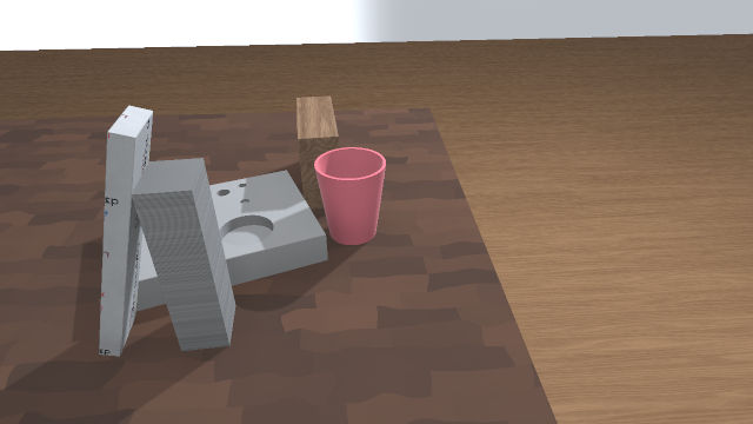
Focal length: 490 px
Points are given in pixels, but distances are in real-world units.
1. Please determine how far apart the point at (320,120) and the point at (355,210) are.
0.14 metres
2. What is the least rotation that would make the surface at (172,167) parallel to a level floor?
0°
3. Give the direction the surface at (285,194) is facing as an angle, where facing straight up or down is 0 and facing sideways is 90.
0°
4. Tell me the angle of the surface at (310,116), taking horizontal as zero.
0°
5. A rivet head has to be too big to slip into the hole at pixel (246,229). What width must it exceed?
0.05 metres
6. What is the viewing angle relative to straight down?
57°
